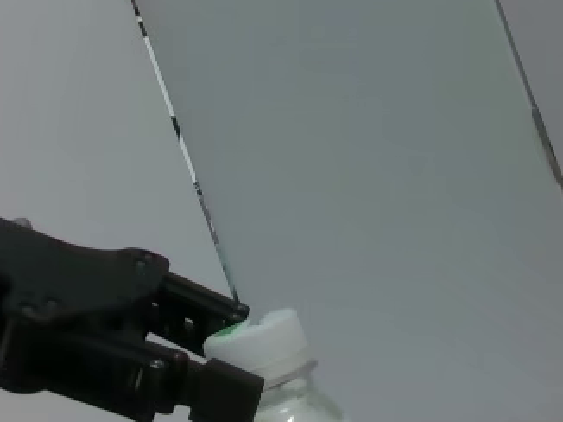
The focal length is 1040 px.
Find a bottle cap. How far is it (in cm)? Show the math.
Location: (268, 350)
Edge pixels: (230, 364), (305, 336)
Size in pixels = √((305 - 230)² + (364 - 336)²) = 80 px
Physical size ≈ 2.5 cm
Depth = focal length × physical size / size in pixels = 1040 × 2.5 / 80 = 32.5 cm
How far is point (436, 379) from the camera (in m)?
0.773
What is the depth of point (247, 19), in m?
0.841
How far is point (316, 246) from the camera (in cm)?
84.4
